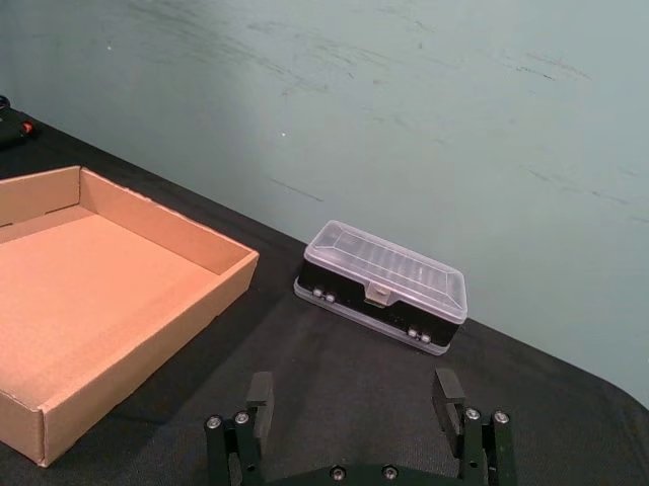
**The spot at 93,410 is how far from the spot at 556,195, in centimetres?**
approx 64 centimetres

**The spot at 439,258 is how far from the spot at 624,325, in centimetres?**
approx 31 centimetres

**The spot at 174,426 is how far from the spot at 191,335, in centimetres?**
approx 7 centimetres

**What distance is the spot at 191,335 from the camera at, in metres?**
About 0.29 metres.

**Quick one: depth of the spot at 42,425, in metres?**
Somewhere near 0.18 metres.

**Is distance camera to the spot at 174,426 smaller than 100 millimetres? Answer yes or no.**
No

